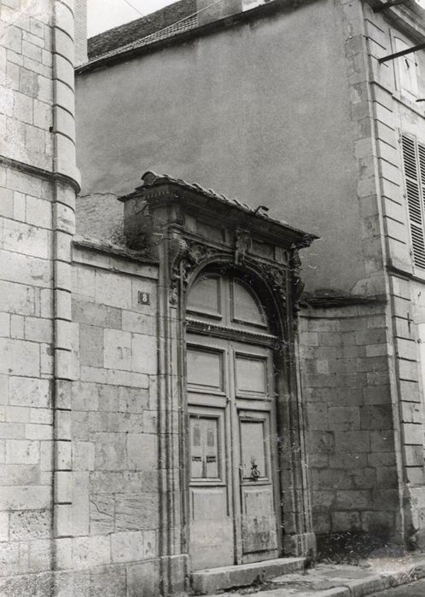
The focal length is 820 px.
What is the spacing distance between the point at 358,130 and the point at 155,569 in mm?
6081

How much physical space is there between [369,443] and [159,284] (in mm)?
3507

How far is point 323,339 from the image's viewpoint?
389 inches

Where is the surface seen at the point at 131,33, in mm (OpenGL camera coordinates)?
(-1442, 4738, -14648)

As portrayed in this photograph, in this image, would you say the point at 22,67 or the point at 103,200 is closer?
the point at 22,67

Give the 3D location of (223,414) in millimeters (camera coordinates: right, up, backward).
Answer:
(110, -1193, -8453)

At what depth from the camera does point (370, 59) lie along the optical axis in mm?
10633

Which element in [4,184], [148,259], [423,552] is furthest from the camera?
[423,552]

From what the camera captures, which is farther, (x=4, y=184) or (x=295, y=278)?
(x=295, y=278)

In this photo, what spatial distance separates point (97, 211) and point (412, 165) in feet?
14.2

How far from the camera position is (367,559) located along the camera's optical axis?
929cm

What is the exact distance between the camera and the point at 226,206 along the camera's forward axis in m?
8.50

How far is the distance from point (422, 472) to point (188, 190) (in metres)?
4.59

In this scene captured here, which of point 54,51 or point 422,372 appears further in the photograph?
point 422,372

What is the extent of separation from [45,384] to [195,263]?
2336 millimetres

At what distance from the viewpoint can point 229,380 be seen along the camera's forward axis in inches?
339

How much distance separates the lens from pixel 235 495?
27.4 ft

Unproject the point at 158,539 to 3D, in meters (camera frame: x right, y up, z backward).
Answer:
(-0.48, -2.13, -7.23)

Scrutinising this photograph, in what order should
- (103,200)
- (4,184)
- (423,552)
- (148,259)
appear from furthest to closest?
(103,200)
(423,552)
(148,259)
(4,184)

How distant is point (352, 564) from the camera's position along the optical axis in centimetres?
913

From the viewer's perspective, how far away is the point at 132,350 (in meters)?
7.35

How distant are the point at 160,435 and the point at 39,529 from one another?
161cm

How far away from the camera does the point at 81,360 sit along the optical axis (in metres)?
6.83
